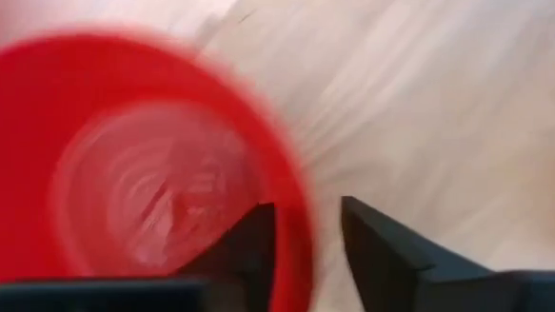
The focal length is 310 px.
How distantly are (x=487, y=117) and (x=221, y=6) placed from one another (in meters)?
0.111

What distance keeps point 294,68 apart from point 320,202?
0.054 m

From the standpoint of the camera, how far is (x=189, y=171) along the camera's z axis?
12.5 cm

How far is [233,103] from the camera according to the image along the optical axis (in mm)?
120

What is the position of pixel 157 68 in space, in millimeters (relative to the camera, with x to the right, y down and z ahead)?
(-47, -34, 118)

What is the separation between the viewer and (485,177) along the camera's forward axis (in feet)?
0.396

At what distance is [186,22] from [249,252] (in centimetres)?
9.4

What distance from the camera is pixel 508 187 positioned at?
121mm

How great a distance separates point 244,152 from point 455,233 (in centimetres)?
9.1

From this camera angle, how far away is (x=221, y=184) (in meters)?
0.125

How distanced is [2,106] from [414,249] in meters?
0.146

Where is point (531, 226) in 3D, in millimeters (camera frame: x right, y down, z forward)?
(102, 28, 122)

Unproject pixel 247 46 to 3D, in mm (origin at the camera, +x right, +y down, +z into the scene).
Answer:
(-11, -42, 119)

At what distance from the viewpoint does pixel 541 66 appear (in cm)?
11.5

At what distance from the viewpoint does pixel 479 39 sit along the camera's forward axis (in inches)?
4.51

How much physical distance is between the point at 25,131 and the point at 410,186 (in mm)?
153

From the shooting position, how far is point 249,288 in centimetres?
6.1

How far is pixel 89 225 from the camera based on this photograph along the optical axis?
13.1cm
